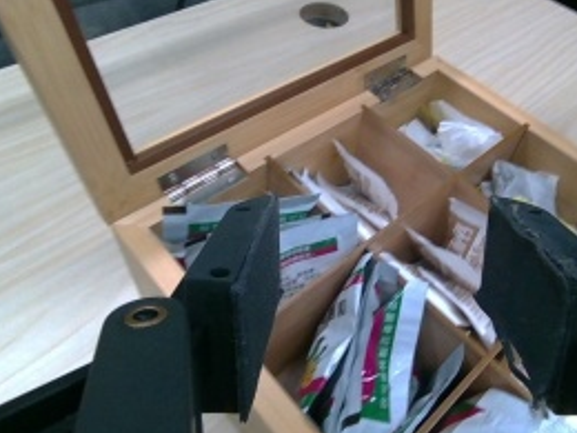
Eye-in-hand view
Query: quick check: the point at [380, 78] or the point at [487, 200] closer to cam?
Result: The point at [487, 200], it seems.
Query: Which is farther out, the point at [21, 311] or the point at [529, 249]?
Result: That's the point at [21, 311].
Query: From the camera, how far is the point at [229, 254]?
Result: Looks like 83 mm.
Query: Where along the depth axis is the point at [7, 176], counting from the camera?
Result: The depth is 336 mm.
Query: Estimate the camera's range to the point at [433, 265].
Result: Roughly 227 mm.
Query: What's the spatial distance between the point at [529, 249] and the point at [21, 311]?
Result: About 273 mm apart.
